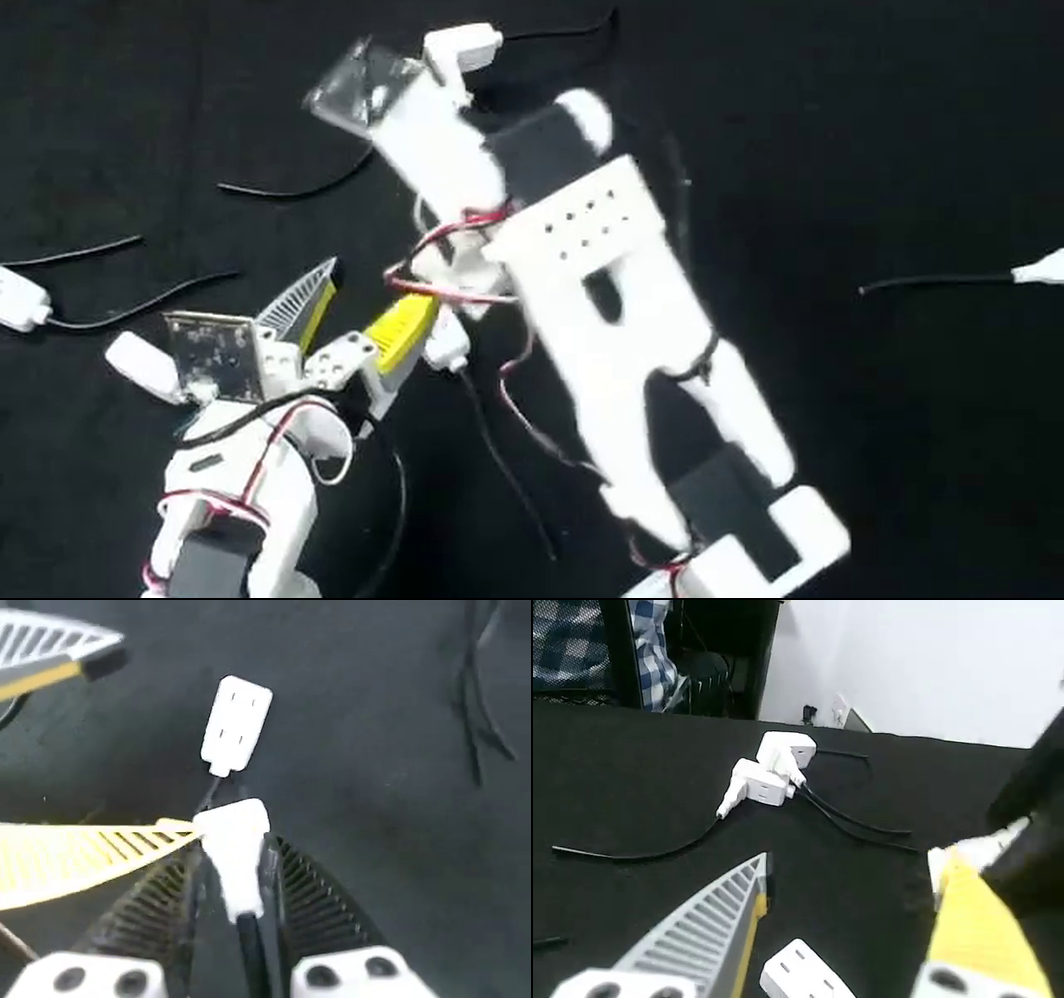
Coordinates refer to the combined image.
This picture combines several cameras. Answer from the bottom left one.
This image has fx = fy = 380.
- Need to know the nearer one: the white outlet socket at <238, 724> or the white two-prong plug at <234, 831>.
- The white two-prong plug is the nearer one.
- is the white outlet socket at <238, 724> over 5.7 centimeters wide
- No.
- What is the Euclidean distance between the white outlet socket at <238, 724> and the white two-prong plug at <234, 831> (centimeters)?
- approx 11.6 centimeters
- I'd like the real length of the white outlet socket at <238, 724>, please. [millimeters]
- It comes to about 60 millimeters.
